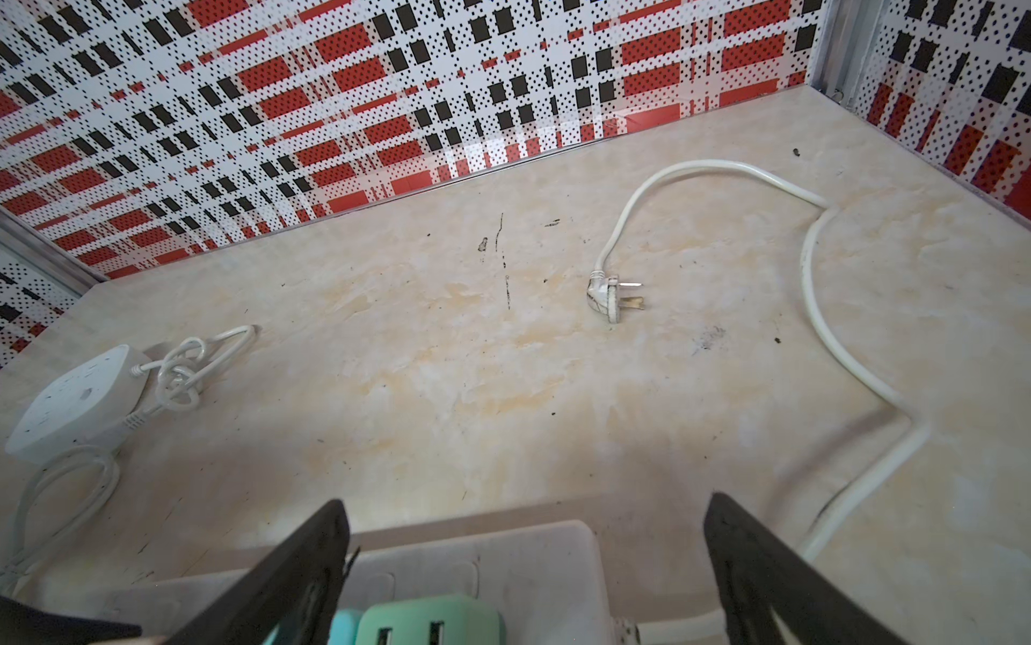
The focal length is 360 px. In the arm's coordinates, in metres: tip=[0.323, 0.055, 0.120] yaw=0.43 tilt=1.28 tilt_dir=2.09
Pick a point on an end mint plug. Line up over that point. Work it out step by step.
End mint plug: pixel (430, 622)
Going straight down, the gripper lands at: (582, 610)
Gap right in the picture ≈ -0.043 m
Gap up in the picture ≈ -0.014 m
Picture right, in the arm's axes = (cos(yaw), sin(yaw)) = (cos(0.43), sin(0.43)) = (0.909, 0.417)
Picture up, in the arm's axes = (-sin(yaw), cos(yaw)) = (-0.417, 0.909)
Move = gap right × picture right + gap up × picture up = -0.043 × (0.909, 0.417) + (-0.014) × (-0.417, 0.909) = (-0.033, -0.031) m
Target = tip + move = (0.323, 0.055) + (-0.033, -0.031) = (0.290, 0.024) m
Length of the move = √((-0.033)² + (-0.031)²) = 0.045 m
Already lined up (within 0.02 m)? 0.045 ≥ 0.02, so no
